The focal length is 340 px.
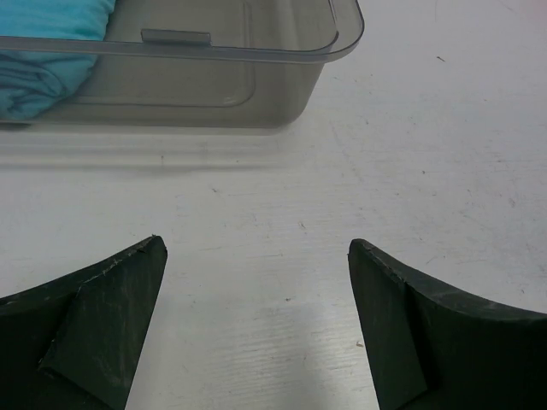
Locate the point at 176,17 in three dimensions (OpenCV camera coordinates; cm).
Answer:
(-9.4, -19.8, 34.5)

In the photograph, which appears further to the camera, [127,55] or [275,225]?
[275,225]

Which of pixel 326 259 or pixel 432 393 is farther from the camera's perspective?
pixel 326 259

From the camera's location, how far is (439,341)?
0.234 feet

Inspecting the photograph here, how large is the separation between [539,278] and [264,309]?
0.186 m

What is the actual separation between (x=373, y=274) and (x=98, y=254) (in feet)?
0.545

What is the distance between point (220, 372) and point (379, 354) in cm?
9.8

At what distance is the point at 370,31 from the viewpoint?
1.205 ft

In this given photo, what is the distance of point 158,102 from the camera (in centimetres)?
27.8

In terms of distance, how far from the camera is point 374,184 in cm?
25.2

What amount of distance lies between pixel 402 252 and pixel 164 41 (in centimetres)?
19.3

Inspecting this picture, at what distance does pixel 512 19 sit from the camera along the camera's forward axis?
414 mm

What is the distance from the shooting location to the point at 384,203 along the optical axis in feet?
0.799

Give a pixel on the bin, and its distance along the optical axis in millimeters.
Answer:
[282, 81], 268 millimeters

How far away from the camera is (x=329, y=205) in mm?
238

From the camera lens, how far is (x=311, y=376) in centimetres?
17.9

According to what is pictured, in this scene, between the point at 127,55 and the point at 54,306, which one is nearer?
the point at 54,306

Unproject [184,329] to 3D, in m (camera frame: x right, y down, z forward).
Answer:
(-0.046, 0.067, 0.186)
